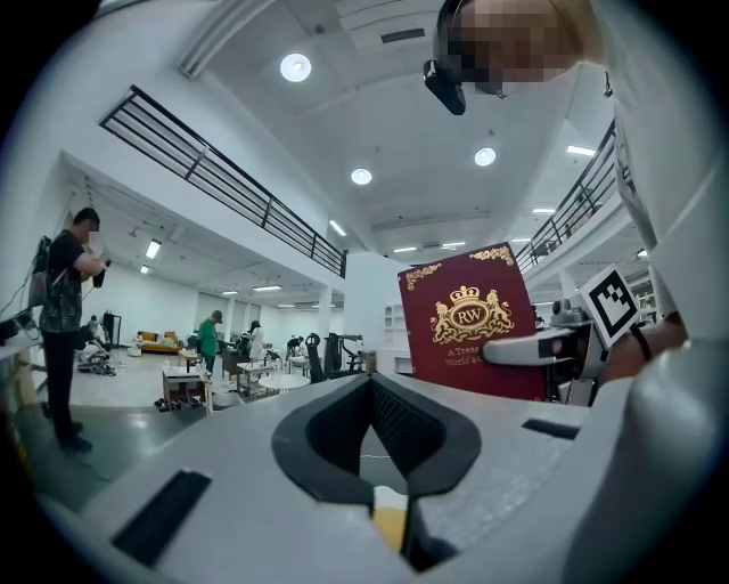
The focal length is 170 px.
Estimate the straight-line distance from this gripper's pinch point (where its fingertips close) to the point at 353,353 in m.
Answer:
3.952

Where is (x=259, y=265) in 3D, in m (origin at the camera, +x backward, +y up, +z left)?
(-3.644, 0.597, 2.496)

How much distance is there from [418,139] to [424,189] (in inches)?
78.30

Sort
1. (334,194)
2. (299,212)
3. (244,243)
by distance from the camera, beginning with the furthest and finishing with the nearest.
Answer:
(334,194) → (299,212) → (244,243)

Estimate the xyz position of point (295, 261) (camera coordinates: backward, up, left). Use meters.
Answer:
(-3.529, 0.622, 1.508)

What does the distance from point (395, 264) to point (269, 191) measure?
3.773 m

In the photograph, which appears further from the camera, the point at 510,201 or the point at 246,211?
the point at 510,201

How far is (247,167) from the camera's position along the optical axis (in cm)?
252.3

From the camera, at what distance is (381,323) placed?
467.3 cm

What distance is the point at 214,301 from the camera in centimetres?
606.7

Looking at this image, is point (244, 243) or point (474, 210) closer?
point (244, 243)

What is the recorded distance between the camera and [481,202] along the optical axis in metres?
5.568

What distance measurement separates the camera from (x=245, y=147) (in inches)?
93.81

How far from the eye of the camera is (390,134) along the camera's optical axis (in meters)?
3.573

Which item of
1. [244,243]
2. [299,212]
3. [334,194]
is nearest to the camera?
[244,243]

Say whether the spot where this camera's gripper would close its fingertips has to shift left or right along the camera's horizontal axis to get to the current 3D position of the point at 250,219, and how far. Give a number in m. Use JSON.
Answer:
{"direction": "left", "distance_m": 2.024}

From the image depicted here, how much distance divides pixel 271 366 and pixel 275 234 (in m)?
2.511

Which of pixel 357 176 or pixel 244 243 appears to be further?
pixel 357 176

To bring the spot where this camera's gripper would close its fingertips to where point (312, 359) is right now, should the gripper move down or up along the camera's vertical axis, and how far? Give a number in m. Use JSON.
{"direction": "down", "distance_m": 0.729}

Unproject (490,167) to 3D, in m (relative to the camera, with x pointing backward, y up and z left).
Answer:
(-3.959, 3.843, -3.876)

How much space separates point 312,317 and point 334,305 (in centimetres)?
125.2

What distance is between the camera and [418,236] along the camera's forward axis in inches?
325.90

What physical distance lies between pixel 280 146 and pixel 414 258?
838.4cm

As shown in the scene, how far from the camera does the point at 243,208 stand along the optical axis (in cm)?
250.1

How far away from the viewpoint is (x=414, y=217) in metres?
6.958

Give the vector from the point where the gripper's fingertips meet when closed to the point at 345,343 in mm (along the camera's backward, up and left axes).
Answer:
(-3651, -1148, 455)

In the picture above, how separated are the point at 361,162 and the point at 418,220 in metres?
3.686
